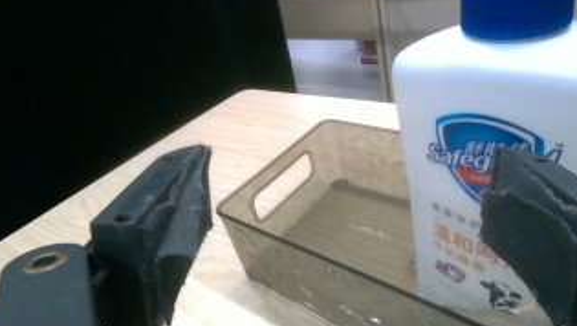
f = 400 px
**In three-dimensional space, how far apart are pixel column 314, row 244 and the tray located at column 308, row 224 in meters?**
0.029 meters

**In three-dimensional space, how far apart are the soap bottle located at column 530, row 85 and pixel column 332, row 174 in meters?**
0.312 meters

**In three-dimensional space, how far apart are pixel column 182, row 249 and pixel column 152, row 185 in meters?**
0.015 meters

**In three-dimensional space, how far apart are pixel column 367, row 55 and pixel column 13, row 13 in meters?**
1.832 meters

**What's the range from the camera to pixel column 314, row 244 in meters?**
0.371 meters

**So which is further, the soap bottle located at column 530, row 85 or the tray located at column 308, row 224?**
The tray

